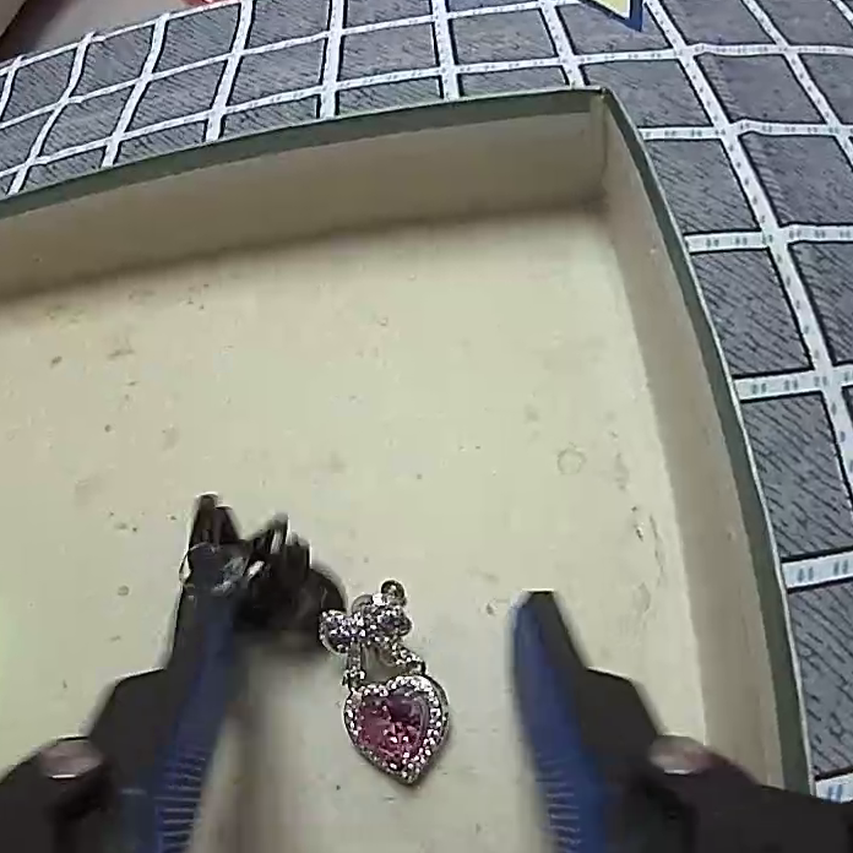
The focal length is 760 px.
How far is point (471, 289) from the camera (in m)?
0.175
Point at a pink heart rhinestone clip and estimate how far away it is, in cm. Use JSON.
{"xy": [392, 708], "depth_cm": 12.3}
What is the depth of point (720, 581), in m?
0.116
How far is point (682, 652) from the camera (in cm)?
12.5
